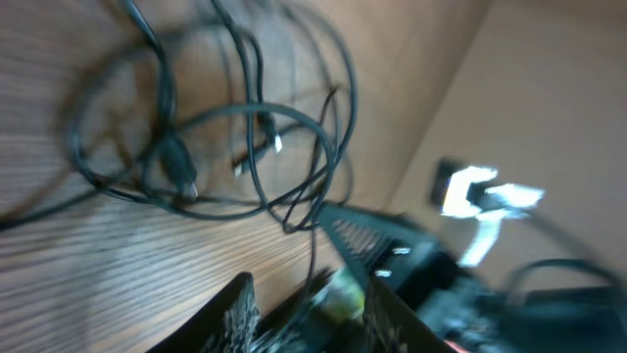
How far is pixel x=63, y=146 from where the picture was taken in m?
~0.126 m
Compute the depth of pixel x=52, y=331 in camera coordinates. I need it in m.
~0.163 m
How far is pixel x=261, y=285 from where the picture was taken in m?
~0.387 m
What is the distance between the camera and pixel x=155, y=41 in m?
~0.137 m
